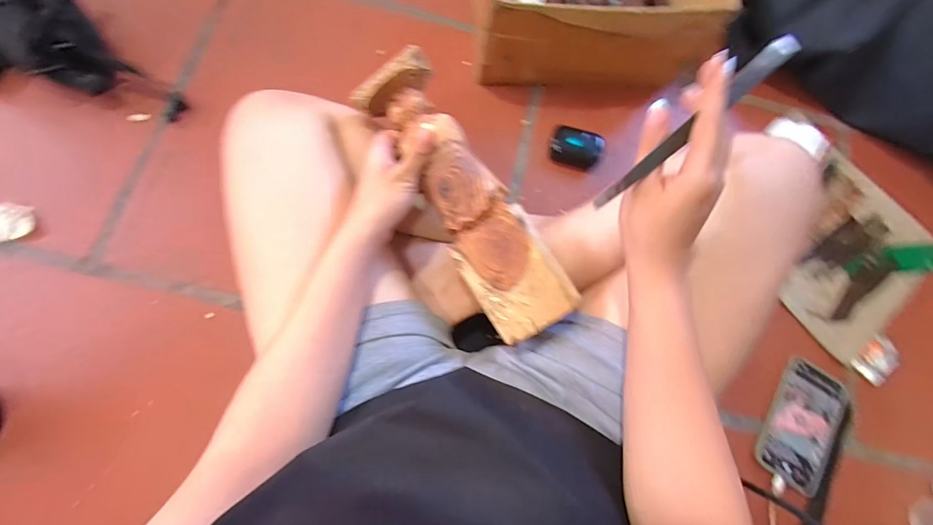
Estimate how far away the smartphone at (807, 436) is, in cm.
52.2
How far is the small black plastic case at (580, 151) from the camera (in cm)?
60.4
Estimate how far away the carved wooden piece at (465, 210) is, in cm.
40.6
